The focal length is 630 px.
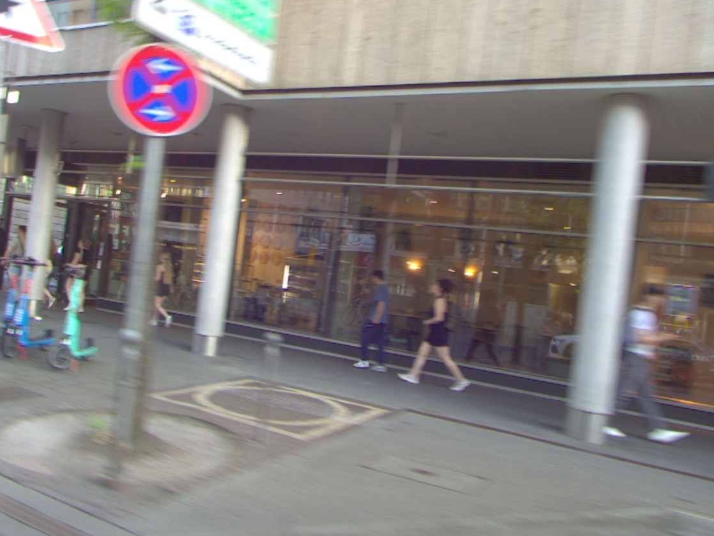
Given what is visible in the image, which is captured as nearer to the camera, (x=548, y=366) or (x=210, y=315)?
(x=210, y=315)

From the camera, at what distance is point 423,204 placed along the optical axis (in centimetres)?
1484

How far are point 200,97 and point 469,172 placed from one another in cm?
777

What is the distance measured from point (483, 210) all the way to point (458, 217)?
1.79 metres

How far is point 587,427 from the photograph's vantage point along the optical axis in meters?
7.10

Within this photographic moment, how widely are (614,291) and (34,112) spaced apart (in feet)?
35.1

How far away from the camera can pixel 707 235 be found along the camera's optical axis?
32.0ft

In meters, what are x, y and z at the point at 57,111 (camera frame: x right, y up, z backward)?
(-5.60, 2.81, -11.65)

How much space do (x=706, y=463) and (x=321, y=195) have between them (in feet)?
34.5

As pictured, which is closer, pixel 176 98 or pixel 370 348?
pixel 176 98

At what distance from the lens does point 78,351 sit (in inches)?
305

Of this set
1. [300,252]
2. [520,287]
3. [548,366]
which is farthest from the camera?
[300,252]

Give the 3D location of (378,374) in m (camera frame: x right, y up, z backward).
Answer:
(0.35, -1.70, -10.53)

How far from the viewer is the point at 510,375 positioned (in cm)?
1078

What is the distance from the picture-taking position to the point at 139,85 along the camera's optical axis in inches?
163

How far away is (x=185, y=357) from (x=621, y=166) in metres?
6.40

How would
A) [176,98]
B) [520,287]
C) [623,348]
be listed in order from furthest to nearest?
[520,287] → [623,348] → [176,98]

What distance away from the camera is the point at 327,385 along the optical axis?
8.49m

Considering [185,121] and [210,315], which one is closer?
[185,121]

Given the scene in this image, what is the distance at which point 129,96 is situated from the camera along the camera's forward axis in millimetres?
4110

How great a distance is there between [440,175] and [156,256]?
7539 millimetres

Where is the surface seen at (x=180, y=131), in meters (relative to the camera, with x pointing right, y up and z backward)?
(-1.18, 0.88, -4.20)

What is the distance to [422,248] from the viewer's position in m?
16.9
